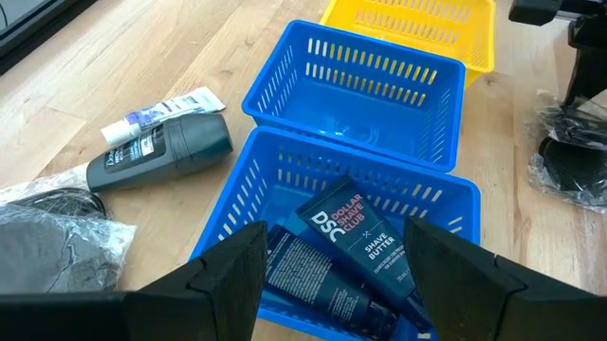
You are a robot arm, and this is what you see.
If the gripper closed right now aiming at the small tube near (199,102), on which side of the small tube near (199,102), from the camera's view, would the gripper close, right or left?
right
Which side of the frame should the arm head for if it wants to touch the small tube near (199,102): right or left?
left
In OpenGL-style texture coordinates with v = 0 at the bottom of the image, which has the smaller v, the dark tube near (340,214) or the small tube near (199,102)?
the dark tube
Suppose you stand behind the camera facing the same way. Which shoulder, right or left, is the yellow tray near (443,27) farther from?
left
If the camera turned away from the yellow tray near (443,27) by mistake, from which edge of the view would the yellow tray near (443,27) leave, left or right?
right
